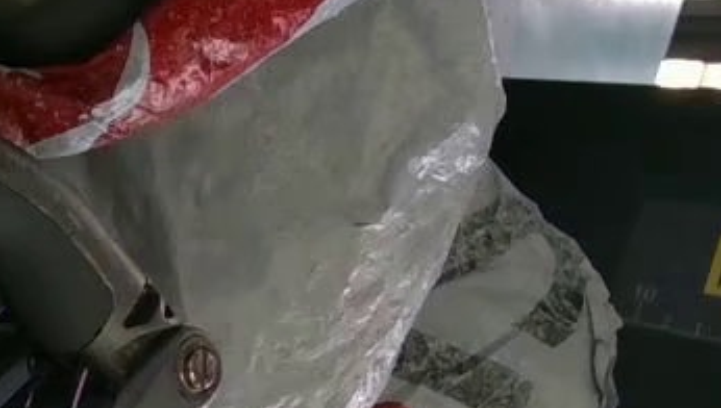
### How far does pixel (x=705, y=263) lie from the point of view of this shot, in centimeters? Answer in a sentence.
Pixel (x=705, y=263) has a depth from the camera of 29.4 cm.

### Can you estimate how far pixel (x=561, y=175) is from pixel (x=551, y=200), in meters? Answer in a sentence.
Measured in 3D, the distance from pixel (x=551, y=200) to pixel (x=561, y=175) is 0.010 m.

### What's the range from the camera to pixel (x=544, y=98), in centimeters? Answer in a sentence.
From where the picture was taken, pixel (x=544, y=98) is about 33.7 cm away.

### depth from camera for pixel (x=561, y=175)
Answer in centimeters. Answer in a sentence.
The range from the camera to pixel (x=561, y=175) is 32.3 cm.

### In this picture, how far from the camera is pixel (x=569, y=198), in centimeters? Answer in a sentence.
The camera sees pixel (x=569, y=198) at a depth of 31.9 cm.

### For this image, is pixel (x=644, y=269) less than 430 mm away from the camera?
yes

